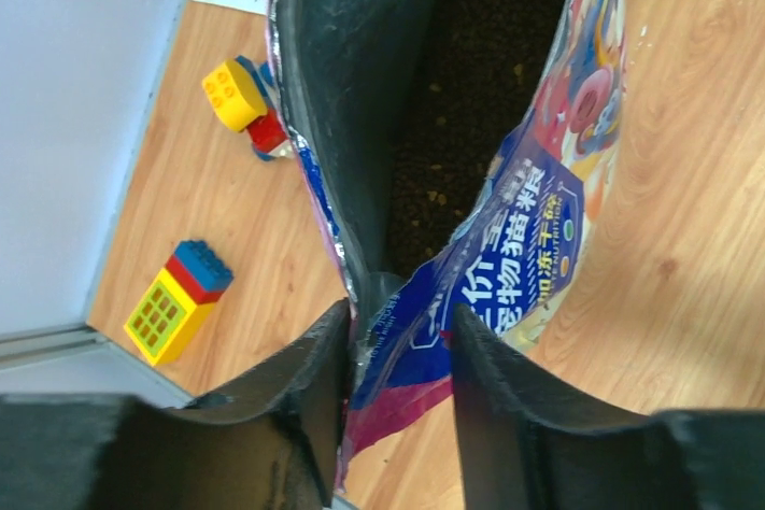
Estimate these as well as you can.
> How far ahead of the fingertips, along the gripper's axis, is the bag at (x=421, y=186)? Reply in plain English.
Ignoring sideways offset, the bag is ahead of the fingertips along the gripper's axis by 7.1 inches.
> To center the gripper on the bag, go left or right? Reply in plain English.
Relative to my fingers, the bag is on my right.
